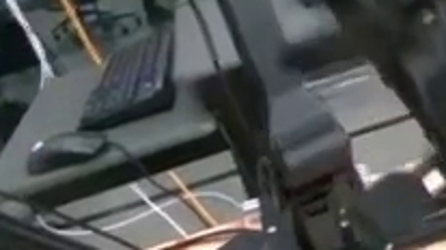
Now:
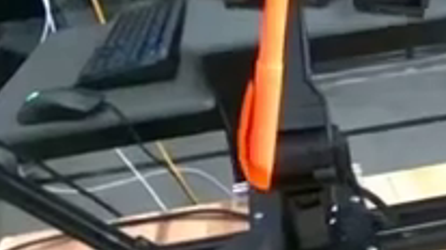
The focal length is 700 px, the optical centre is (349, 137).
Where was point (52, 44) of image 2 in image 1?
[51, 91]
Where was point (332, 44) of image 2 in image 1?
[324, 47]
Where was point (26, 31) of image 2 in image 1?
[25, 82]
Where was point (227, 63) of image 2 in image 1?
[221, 85]
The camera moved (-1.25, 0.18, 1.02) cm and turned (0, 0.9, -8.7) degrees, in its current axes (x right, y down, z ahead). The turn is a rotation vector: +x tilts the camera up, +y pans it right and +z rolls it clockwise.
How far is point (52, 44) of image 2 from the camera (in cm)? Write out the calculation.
In image 1: (51, 91)
Lens distortion: small
Corrected for the turn = (51, 91) rotated by (0, -0.9, 8.7) degrees = (48, 45)
Shift in x = 48 - 52 = -4 px, too small to triangulate
Estimated depth ~ 133.6 cm
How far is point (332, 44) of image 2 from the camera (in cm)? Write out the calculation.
In image 1: (324, 47)
Lens distortion: small
Corrected for the turn = (324, 47) rotated by (0, -0.9, 8.7) degrees = (327, 43)
Shift in x = 327 - 332 = -5 px, too small to triangulate
Estimated depth ~ 100.8 cm
